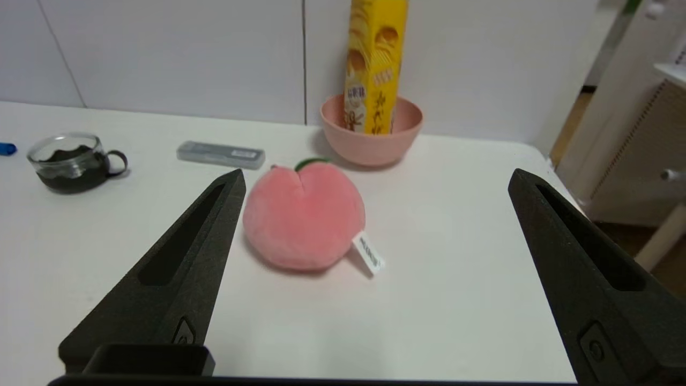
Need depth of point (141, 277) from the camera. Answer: approximately 76 mm
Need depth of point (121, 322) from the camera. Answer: approximately 65 mm
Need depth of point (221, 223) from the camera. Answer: approximately 98 mm
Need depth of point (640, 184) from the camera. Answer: approximately 1307 mm
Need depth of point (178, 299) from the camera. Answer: approximately 72 mm
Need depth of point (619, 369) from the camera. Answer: approximately 66 mm
